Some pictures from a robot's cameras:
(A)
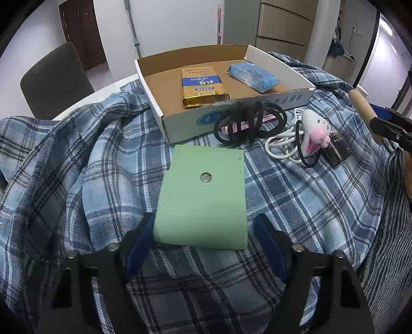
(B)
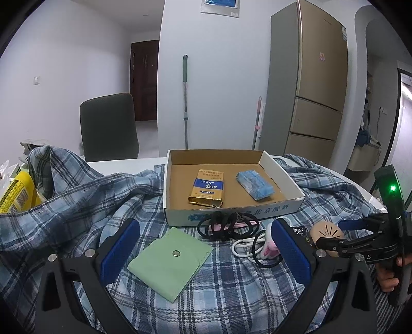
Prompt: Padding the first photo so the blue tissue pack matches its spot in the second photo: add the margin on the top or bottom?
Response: top

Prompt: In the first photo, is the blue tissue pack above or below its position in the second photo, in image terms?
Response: above

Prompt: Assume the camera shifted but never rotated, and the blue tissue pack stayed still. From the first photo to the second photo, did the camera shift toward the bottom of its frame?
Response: no

